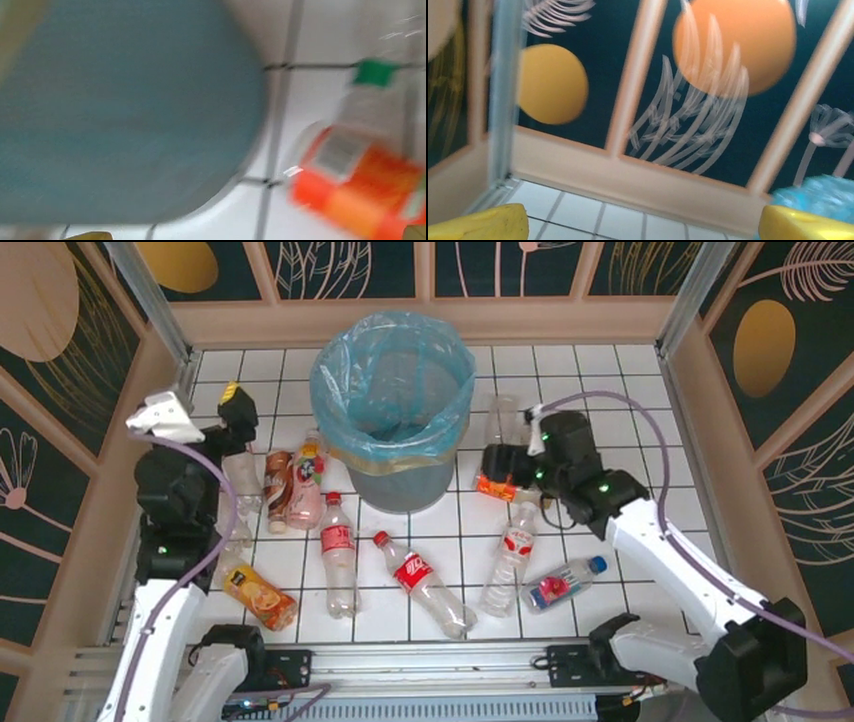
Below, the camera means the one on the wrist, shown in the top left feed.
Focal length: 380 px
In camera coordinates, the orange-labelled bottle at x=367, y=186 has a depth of 21 cm.
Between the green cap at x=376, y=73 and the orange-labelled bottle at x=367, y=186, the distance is 8 cm.
